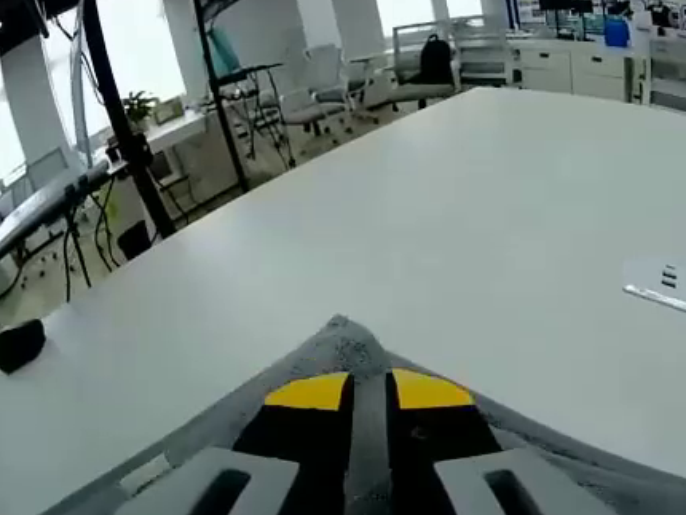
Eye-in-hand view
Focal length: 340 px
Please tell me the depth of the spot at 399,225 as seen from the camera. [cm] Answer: I'd estimate 30.6cm.
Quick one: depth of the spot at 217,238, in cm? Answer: 37.1cm or so.
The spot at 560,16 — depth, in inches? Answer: 137.4in, roughly.
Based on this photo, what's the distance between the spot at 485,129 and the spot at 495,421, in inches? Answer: Just about 17.9in.
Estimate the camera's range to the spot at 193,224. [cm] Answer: I'd say 42.1cm.
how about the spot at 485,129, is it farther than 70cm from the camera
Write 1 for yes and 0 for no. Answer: 0
